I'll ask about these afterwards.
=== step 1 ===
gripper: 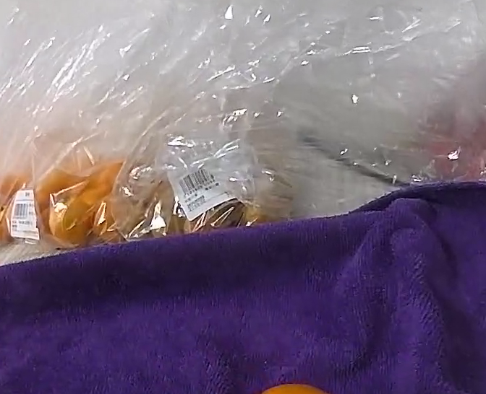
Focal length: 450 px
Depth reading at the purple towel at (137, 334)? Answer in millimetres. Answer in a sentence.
It's 196 mm away.
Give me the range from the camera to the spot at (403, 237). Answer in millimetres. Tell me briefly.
164 mm, roughly.
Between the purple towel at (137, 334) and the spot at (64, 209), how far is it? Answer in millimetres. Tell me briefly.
roughly 131 mm
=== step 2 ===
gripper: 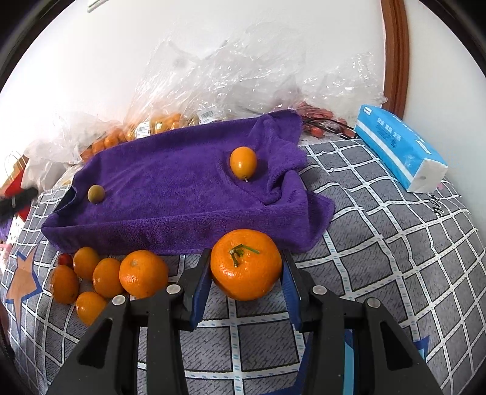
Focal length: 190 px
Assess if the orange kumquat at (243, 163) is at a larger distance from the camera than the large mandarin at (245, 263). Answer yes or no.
Yes.
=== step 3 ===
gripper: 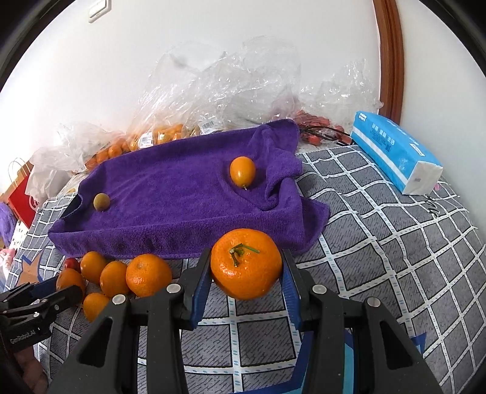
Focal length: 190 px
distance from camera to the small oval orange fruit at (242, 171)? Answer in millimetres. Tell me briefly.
211 mm or so.
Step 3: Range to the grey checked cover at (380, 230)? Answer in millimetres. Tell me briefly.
Looks like 147 mm.
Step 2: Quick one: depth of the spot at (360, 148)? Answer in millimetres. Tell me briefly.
Maybe 227 mm.
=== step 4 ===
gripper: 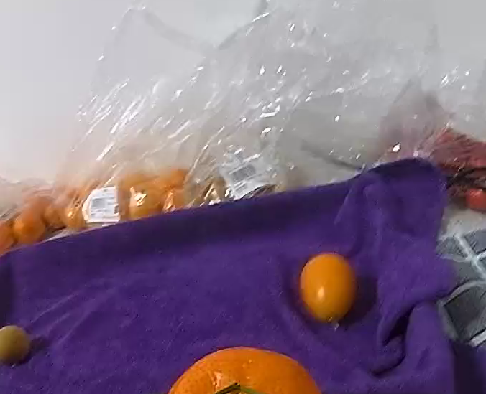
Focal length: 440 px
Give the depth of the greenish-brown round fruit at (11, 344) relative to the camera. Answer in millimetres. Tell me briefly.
Roughly 259 mm from the viewpoint.
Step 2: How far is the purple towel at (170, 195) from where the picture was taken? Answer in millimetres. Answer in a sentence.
It's about 204 mm away.
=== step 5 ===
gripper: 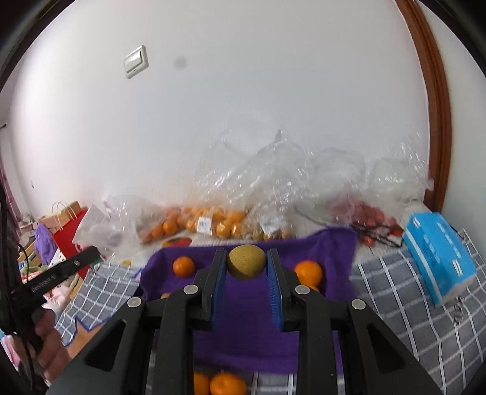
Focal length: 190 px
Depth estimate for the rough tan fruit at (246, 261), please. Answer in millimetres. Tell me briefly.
About 108 mm.
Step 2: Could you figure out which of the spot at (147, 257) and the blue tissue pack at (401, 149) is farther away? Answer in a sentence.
The blue tissue pack at (401, 149) is the farther one.
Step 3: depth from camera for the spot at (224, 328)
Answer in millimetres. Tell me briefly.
About 112 mm.
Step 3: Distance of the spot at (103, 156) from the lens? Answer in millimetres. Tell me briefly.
Depth: 368 mm.
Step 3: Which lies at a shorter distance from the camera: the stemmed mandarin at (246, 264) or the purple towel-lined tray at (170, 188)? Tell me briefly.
The stemmed mandarin.
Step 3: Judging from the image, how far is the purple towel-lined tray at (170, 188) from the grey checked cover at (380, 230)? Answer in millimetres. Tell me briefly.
approx 257 mm
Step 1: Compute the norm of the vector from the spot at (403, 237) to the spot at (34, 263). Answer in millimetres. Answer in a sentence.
They're about 185 mm apart.
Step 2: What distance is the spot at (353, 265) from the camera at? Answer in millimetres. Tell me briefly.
About 122 mm from the camera.
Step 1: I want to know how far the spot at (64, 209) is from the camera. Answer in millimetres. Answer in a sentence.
It's roughly 289 mm from the lens.
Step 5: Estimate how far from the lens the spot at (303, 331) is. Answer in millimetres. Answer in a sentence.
It's roughly 55 mm from the lens.
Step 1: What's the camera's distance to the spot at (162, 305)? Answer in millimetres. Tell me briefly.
Approximately 205 mm.
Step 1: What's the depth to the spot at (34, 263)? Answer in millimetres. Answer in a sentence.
It's about 222 mm away.
